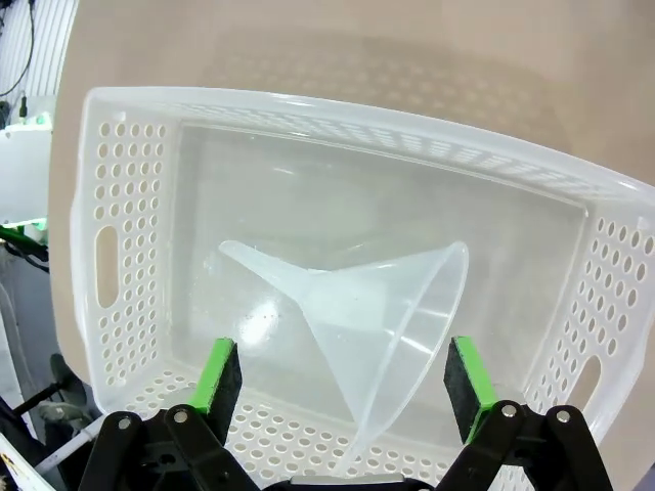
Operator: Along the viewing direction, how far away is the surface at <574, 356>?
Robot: It's roughly 6.6 inches from the lens.
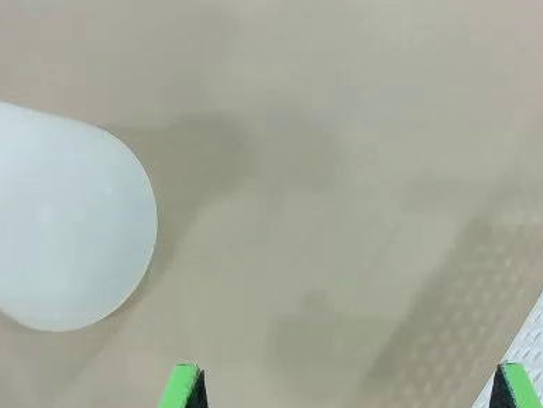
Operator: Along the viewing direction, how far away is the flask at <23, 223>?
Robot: It's roughly 5.8 inches from the lens.
